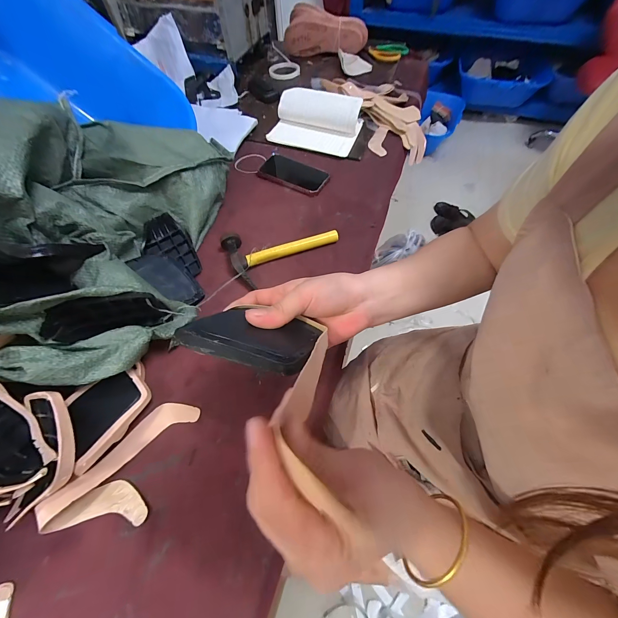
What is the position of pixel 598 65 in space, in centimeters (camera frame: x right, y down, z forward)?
(136.0, -114.2, 131.5)

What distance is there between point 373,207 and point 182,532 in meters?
0.583

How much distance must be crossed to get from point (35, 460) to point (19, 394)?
8.0cm

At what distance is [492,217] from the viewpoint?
0.316 metres

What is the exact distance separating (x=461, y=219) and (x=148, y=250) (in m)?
1.369

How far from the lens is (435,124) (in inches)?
67.52

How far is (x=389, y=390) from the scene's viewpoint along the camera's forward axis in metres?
0.417

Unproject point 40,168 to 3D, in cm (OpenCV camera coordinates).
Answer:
(-38.2, -19.9, 40.3)

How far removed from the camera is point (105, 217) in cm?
42.8

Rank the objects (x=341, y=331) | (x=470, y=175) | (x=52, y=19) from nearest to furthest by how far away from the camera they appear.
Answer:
(x=341, y=331), (x=52, y=19), (x=470, y=175)

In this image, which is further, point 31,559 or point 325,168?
point 325,168

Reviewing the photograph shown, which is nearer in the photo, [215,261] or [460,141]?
[215,261]

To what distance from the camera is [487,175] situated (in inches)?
65.83

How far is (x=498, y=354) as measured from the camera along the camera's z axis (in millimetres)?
223

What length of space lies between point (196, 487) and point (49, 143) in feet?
1.679

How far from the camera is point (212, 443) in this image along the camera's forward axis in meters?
0.359

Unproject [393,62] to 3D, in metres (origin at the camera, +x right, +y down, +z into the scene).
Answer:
(0.262, -0.765, 0.876)

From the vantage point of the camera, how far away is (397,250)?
4.005 ft

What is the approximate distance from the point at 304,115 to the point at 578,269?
69.6cm

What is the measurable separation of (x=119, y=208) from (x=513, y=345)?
1.772 ft

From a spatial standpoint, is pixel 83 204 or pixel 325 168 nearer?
pixel 83 204

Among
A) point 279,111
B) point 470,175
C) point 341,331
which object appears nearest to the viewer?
point 341,331

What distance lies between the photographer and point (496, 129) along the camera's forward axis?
1.767 metres
